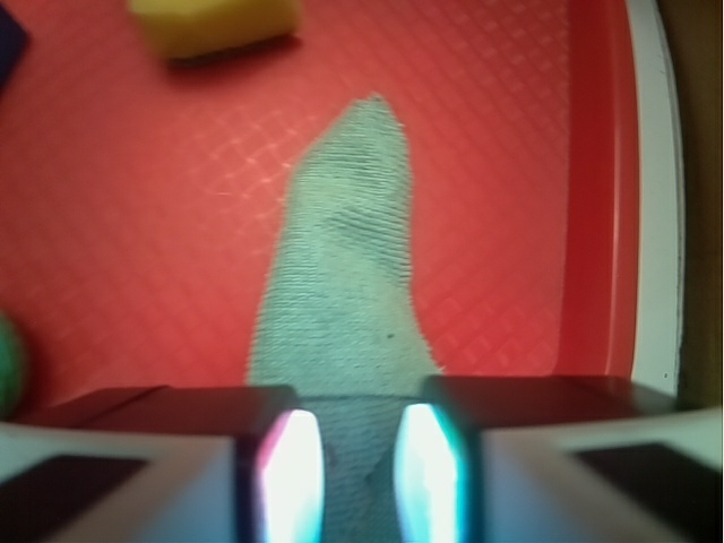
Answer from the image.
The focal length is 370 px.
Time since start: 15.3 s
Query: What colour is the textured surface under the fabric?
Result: The textured surface is red.
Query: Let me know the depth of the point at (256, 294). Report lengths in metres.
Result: 0.123 m.
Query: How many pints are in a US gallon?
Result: 8 pints
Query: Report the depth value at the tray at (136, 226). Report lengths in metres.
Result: 0.121 m.
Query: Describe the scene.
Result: A piece of pale, ribbed fabric lies on a textured surface with a raised side and a white edge on the right. A yellow block sits near the top, and parts of a dark object and a green object show at the left edge. Two gripper fingers reach in from the bottom, on either side of the fabric.
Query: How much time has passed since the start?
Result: 15.3 seconds have passed since the start.
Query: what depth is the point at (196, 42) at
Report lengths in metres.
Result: 0.113 m.
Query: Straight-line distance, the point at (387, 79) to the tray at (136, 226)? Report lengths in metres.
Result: 0.102 m.
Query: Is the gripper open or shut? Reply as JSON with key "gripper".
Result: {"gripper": "open"}
